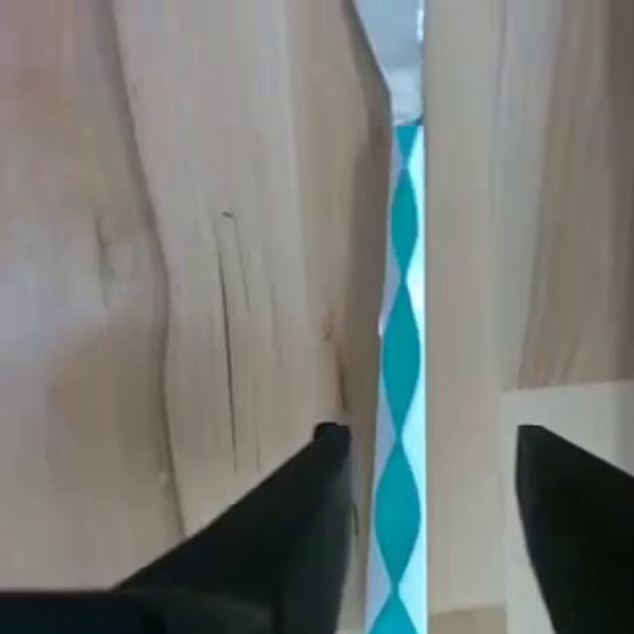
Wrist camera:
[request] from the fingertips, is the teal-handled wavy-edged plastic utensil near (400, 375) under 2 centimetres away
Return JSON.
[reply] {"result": false}
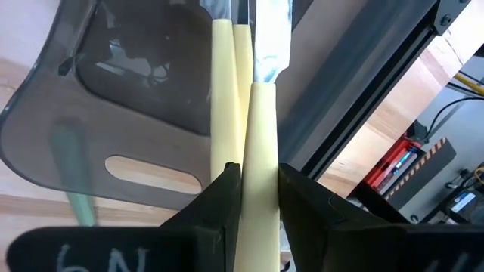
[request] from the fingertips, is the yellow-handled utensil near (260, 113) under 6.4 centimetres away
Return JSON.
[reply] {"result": true}
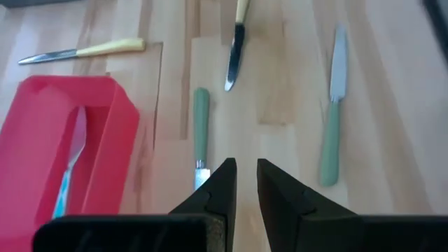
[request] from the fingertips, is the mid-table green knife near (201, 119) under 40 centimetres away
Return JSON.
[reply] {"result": true}
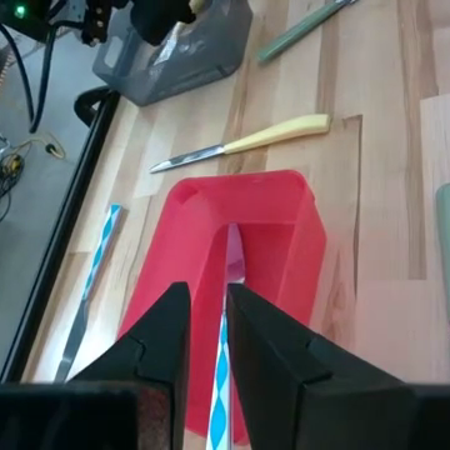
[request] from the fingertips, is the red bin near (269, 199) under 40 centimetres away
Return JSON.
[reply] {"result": true}
